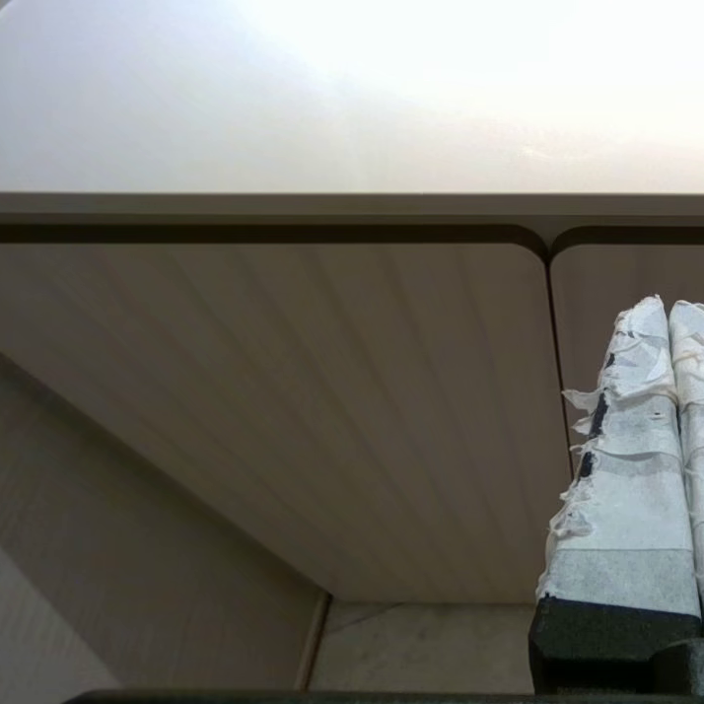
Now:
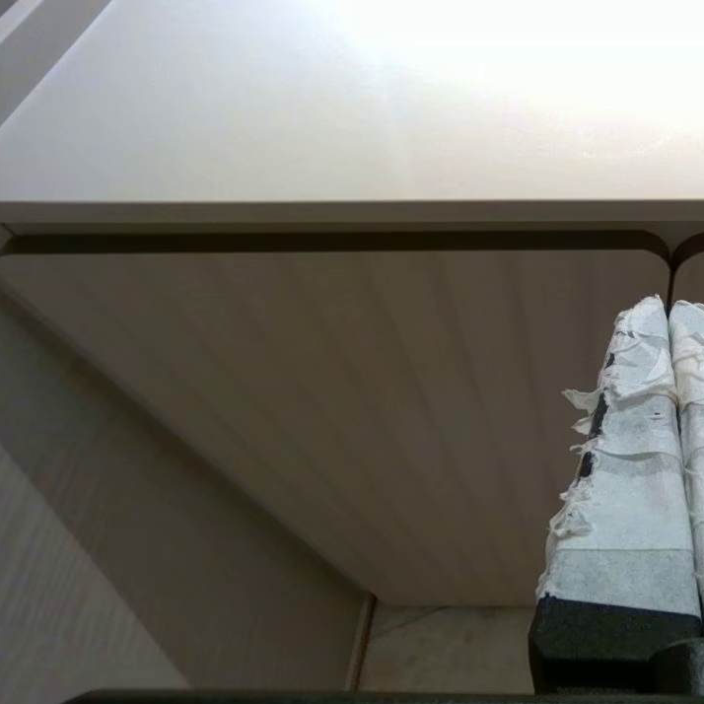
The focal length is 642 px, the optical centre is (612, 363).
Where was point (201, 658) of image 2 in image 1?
[131, 650]
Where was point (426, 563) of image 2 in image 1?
[372, 559]
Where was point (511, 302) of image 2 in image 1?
[396, 296]
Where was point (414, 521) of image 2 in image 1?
[351, 516]
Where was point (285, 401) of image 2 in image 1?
[197, 395]
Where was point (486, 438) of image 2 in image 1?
[402, 433]
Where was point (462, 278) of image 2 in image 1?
[344, 272]
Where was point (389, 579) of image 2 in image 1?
[339, 575]
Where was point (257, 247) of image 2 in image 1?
[139, 241]
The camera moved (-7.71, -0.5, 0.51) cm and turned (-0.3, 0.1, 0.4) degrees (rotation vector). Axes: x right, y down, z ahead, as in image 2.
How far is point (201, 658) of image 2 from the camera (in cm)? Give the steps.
Match in image 1: (131, 650)
Lens distortion: small
With the camera's turn undone = (131, 650) rotated by (0.3, -0.1, -0.4) degrees = (132, 650)
Shift in x = 132 - 201 = -69 px
Pixels from centre = 132 - 612 = -480 px
Depth = (focal length * move right - pixels from centre * move ahead) / shift = (642 * (-7.71) - (-480) * 0.51) / (-69) = (-4949.82 - (-244.8)) / (-69) = -4705.02 / (-69) = 68.2 cm
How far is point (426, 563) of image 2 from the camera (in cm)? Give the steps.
Match in image 1: (372, 559)
Lens distortion: small
With the camera's turn undone = (372, 559) rotated by (0.3, -0.1, -0.4) degrees = (372, 557)
Shift in x = 372 - 426 = -54 px
Pixels from centre = 372 - 612 = -240 px
Depth = (focal length * move right - pixels from centre * move ahead) / shift = (642 * (-7.71) - (-240) * 0.51) / (-54) = (-4949.82 - (-122.4)) / (-54) = -4827.42 / (-54) = 89.4 cm
